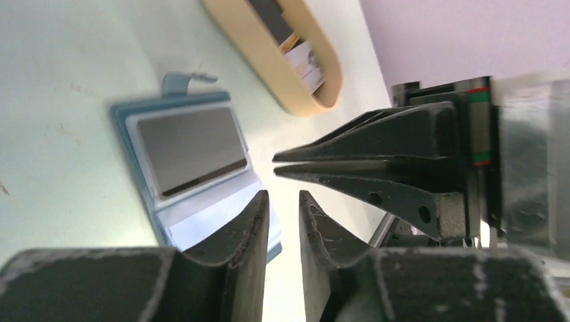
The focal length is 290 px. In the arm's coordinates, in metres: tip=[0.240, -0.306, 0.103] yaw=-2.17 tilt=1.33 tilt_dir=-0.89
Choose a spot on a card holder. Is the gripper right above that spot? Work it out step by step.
Card holder: at (208, 218)
Going straight down, the gripper lands at: (190, 212)
Error right in the image ≈ 0.016 m
Error up in the image ≈ -0.002 m
Image right, in the arm's axes = (cos(yaw), sin(yaw)) = (cos(-2.17), sin(-2.17)) = (-0.564, -0.826)
Image up, in the arm's axes = (-sin(yaw), cos(yaw)) = (0.826, -0.564)
Move = error right * image right + error up * image up = 0.016 * (-0.564, -0.826) + (-0.002) * (0.826, -0.564) = (-0.011, -0.012) m
Target = tip + move = (0.240, -0.306) + (-0.011, -0.012) = (0.229, -0.318) m
Distance to move = sqrt((-0.011)^2 + (-0.012)^2) = 0.016 m
Lined up (within 0.02 m)? 0.016 < 0.02, so yes
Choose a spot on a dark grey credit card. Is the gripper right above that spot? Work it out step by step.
Dark grey credit card: at (192, 149)
Going straight down, the gripper lands at: (190, 212)
Error right in the image ≈ -0.003 m
Error up in the image ≈ 0.047 m
Image right, in the arm's axes = (cos(yaw), sin(yaw)) = (cos(-2.17), sin(-2.17)) = (-0.564, -0.826)
Image up, in the arm's axes = (-sin(yaw), cos(yaw)) = (0.826, -0.564)
Move = error right * image right + error up * image up = -0.003 * (-0.564, -0.826) + 0.047 * (0.826, -0.564) = (0.041, -0.024) m
Target = tip + move = (0.240, -0.306) + (0.041, -0.024) = (0.281, -0.330) m
Distance to move = sqrt(0.041^2 + (-0.024)^2) = 0.048 m
Lined up (within 0.02 m)? 0.048 >= 0.02, so no
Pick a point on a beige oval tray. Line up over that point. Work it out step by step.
Beige oval tray: at (269, 64)
Going straight down, the gripper lands at: (190, 212)
Error right in the image ≈ 0.054 m
Error up in the image ≈ 0.145 m
Image right, in the arm's axes = (cos(yaw), sin(yaw)) = (cos(-2.17), sin(-2.17)) = (-0.564, -0.826)
Image up, in the arm's axes = (-sin(yaw), cos(yaw)) = (0.826, -0.564)
Move = error right * image right + error up * image up = 0.054 * (-0.564, -0.826) + 0.145 * (0.826, -0.564) = (0.089, -0.126) m
Target = tip + move = (0.240, -0.306) + (0.089, -0.126) = (0.329, -0.432) m
Distance to move = sqrt(0.089^2 + (-0.126)^2) = 0.154 m
Lined up before moving (within 0.02 m)? 0.154 >= 0.02, so no
